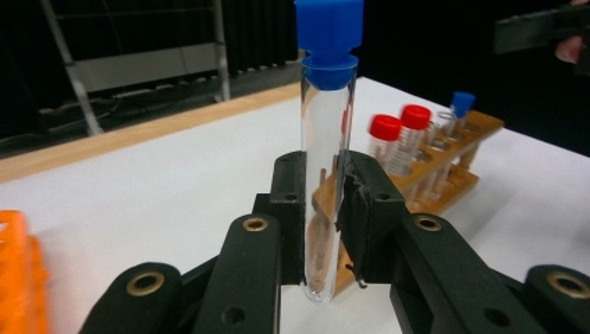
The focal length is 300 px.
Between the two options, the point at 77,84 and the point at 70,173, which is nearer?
the point at 70,173

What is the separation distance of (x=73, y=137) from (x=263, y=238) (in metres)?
1.951

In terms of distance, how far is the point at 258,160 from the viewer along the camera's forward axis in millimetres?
384

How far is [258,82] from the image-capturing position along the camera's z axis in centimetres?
232.7

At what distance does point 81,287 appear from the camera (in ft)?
0.764

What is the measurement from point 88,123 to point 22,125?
9.94 inches

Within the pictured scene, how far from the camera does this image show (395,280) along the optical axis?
0.079 metres

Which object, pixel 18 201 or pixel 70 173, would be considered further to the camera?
pixel 70 173

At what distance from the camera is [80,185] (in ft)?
1.080

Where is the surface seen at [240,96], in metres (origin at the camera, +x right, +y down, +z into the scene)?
(-0.383, -0.493, 2.098)

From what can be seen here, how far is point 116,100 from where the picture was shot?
1.915 meters

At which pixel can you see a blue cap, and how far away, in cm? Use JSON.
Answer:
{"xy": [330, 29], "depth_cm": 5.6}

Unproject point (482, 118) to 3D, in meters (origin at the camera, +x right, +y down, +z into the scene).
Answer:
(0.196, -0.051, 0.316)

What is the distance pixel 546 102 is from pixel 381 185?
3.159ft

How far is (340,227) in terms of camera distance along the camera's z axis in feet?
0.296

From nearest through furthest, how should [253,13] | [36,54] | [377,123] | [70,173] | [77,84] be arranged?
1. [377,123]
2. [70,173]
3. [77,84]
4. [36,54]
5. [253,13]

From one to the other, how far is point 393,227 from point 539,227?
0.327 metres

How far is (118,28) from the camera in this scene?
164.4 cm
